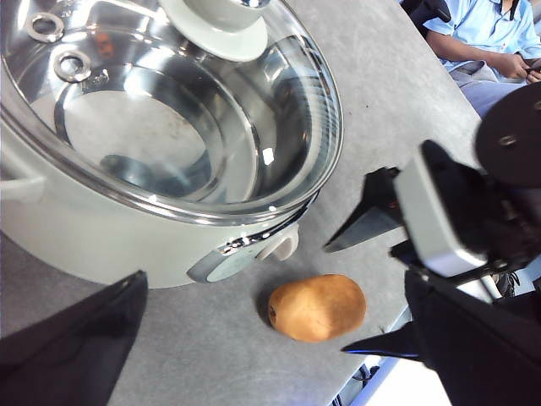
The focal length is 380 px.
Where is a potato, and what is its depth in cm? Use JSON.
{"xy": [314, 309], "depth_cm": 33.0}
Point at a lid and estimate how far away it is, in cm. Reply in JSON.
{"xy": [187, 134], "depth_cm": 37.2}
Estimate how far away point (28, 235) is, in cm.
23.1
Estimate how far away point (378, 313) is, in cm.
42.9
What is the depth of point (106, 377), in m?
0.11
